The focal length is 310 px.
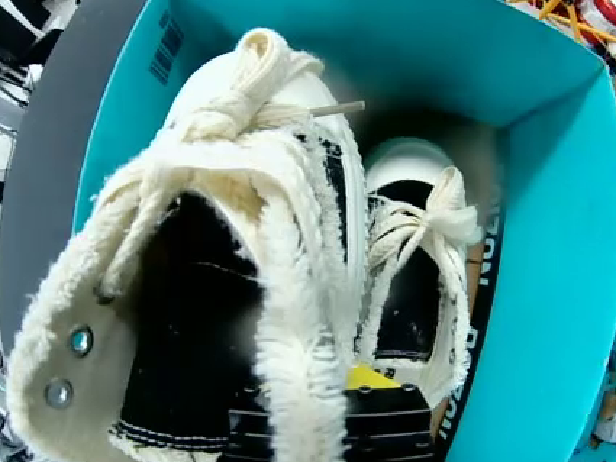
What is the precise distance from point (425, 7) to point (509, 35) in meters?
0.06

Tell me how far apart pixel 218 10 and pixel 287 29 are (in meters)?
0.05

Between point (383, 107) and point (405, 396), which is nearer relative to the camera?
point (405, 396)

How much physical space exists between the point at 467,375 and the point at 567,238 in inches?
6.00

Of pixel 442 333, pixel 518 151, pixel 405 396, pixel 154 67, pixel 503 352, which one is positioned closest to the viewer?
pixel 405 396

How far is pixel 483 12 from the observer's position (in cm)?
12.0

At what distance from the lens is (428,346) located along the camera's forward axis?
0.17 meters

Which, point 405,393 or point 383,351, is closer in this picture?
point 405,393

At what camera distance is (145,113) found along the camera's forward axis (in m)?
0.14

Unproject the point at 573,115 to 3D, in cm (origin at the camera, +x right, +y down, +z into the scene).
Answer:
(19.3, -9.2, 15.0)

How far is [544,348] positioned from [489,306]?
7.1cm

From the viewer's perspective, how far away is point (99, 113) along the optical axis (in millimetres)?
108

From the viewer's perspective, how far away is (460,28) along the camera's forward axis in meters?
0.14

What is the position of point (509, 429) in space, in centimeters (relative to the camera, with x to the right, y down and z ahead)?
(15.4, 15.3, 16.0)

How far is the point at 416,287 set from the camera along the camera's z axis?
178mm

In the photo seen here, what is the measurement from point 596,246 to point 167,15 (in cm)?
29.7

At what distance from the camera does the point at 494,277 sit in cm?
22.2

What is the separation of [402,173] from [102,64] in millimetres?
389

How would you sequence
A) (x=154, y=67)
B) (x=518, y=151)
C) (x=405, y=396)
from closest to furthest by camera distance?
(x=405, y=396), (x=154, y=67), (x=518, y=151)

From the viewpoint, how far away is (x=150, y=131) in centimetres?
15.0

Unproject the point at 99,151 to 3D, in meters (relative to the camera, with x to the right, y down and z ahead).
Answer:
(-0.096, -0.038, 0.113)

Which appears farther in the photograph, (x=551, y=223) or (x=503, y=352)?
(x=503, y=352)

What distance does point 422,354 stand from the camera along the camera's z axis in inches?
6.82
